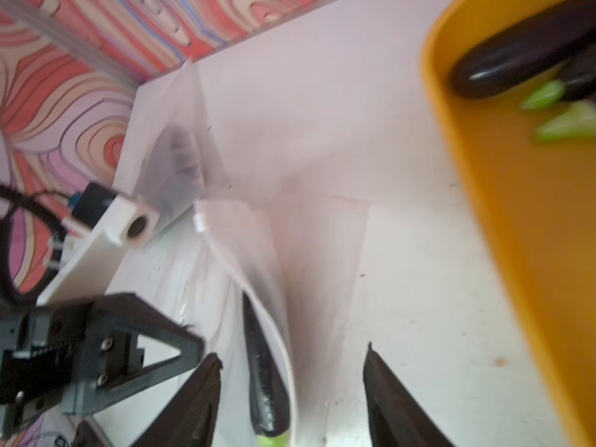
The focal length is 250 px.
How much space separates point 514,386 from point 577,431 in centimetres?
7.4

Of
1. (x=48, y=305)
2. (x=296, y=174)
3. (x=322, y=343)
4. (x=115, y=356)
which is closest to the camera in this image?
(x=48, y=305)

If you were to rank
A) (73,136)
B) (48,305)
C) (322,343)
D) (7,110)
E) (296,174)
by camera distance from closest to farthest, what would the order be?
(48,305) → (322,343) → (296,174) → (7,110) → (73,136)

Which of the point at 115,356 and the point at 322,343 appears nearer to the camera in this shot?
the point at 115,356

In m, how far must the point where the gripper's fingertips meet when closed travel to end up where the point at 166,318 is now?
0.140

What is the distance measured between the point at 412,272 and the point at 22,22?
0.874 metres

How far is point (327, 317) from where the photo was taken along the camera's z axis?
27.1 centimetres

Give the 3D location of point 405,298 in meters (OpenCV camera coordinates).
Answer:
(0.100, 0.066, 0.235)

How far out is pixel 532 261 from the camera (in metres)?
0.193

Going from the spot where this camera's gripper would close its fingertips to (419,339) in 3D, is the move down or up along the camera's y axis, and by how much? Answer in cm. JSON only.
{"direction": "down", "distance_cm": 4.6}

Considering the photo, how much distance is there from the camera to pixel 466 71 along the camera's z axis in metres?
0.212

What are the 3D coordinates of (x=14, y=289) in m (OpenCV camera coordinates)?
(-0.187, 0.041, 0.161)

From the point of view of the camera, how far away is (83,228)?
0.186 meters

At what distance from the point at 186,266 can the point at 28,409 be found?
0.886 feet

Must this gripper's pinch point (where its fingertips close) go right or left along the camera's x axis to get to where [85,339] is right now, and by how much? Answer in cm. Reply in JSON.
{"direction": "left", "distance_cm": 14.3}

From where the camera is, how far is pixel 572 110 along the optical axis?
180mm

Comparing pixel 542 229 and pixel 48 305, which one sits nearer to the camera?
pixel 48 305

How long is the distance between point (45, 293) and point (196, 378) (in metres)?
0.169

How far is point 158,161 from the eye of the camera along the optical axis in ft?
1.445

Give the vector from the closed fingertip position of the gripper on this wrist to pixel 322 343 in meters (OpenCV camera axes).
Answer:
(0.027, 0.069, 0.173)

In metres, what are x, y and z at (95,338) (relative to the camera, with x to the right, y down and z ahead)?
(-0.139, 0.073, 0.169)

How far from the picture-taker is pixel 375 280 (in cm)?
25.3

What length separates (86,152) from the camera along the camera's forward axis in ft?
2.069

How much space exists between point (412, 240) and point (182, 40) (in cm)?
60.3

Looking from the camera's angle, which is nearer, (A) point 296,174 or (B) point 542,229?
(B) point 542,229

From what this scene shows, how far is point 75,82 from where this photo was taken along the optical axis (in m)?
0.603

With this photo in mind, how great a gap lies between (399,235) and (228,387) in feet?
0.906
